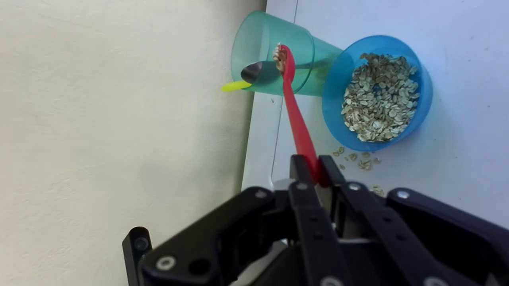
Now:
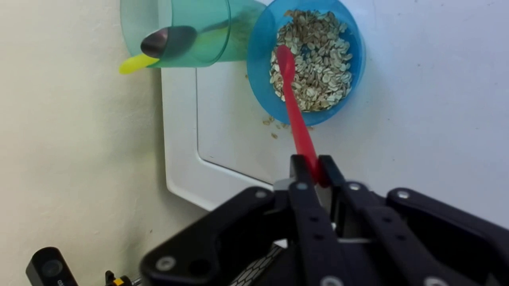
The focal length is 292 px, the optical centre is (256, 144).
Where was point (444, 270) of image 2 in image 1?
on the gripper
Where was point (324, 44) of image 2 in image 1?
[394, 83]
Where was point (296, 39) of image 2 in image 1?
[369, 78]
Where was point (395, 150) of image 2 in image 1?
[460, 187]
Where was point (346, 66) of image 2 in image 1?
[413, 103]
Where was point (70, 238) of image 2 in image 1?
[155, 233]
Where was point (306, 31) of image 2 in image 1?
[379, 72]
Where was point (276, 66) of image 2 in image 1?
[348, 100]
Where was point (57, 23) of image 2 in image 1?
[185, 63]
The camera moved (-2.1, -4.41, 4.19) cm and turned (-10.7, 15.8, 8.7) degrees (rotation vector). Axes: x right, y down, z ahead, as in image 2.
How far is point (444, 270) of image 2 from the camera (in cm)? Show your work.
Match in image 1: it moves with the camera, so can't triangulate
Depth by eye: about 7.4 cm
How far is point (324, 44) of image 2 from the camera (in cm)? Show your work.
Match in image 1: (394, 83)
Lens distortion: small
Without the rotation = (394, 83) rotated by (10.7, -15.8, -8.7) degrees = (296, 16)
Shift in x = 296 - 324 = -28 px
Pixels from centre = 296 - 256 = 40 px
Depth = (focal length * move right - pixels from centre * move ahead) / shift = (292 * (-2.1) - 40 * 4.19) / (-28) = (-613.2 - 167.6) / (-28) = -780.8 / (-28) = 27.9 cm
